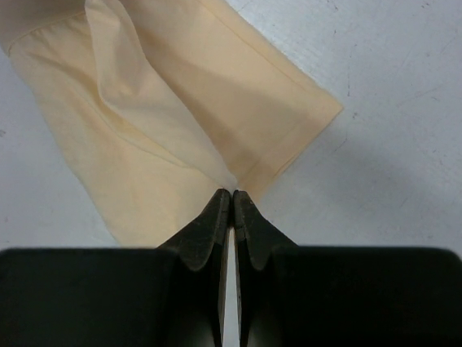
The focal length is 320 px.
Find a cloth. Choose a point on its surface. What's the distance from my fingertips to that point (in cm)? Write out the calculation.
Where the fingertips would meet: pixel (225, 190), depth ≈ 14.9 cm
Cloth: pixel (167, 101), depth ≈ 22.3 cm
Ahead = object depth - fingertip depth = 22.3 - 14.9 = 7.4 cm
Right of the fingertips ≈ -4.2 cm
Down from the fingertips ≈ -5.2 cm
Total distance = √(ahead² + right² + down²) = √(7.4² + (-4.2)² + (-5.2)²) = 10.0 cm
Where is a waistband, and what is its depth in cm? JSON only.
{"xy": [11, 12], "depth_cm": 24.8}
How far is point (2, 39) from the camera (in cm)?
25.6
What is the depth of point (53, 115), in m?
0.26
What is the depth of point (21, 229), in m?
0.30
